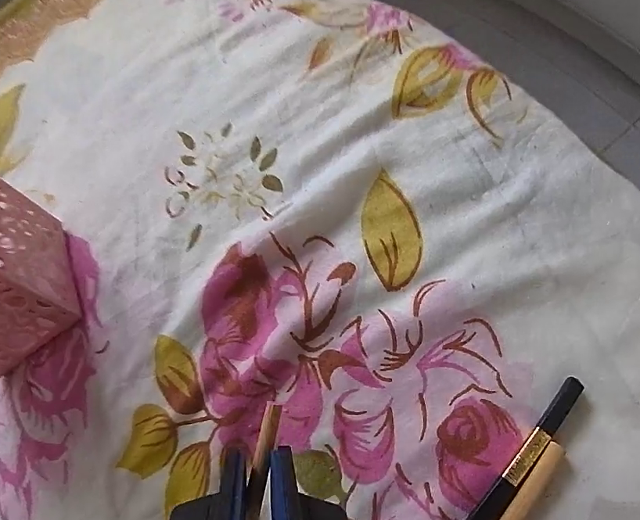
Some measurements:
Operator: Is it the spot at pixel <636, 120> or the spot at pixel <515, 19> that's farther from the camera?
Robot: The spot at pixel <515, 19>.
Operator: I'd like the distance from the camera to the spot at pixel <372, 336>.
Robot: 17.1 centimeters.
Operator: Give the depth of the spot at pixel <484, 59> relative to the camera.
Robot: 62.4 centimeters.
Operator: what is distance of the spot at pixel <231, 384> to the camera
Robot: 17.5 centimeters.
